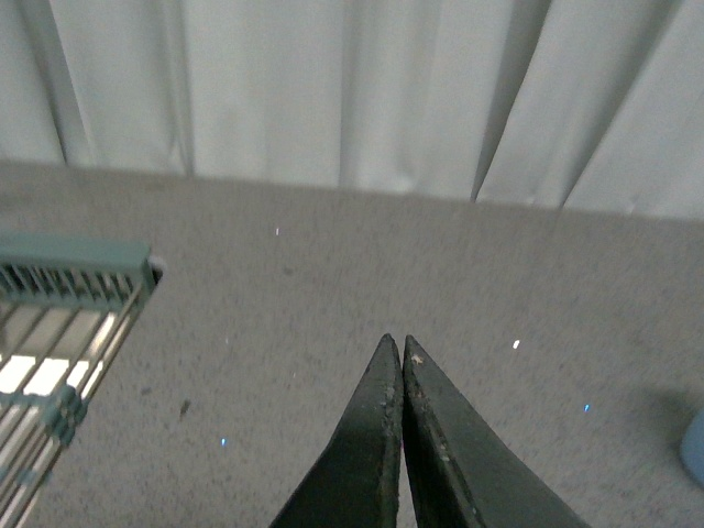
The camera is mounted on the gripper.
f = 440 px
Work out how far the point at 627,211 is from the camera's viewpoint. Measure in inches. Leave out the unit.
24.5

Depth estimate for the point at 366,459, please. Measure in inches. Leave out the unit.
2.5

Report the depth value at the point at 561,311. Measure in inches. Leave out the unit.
18.4

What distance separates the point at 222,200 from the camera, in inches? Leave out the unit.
22.7

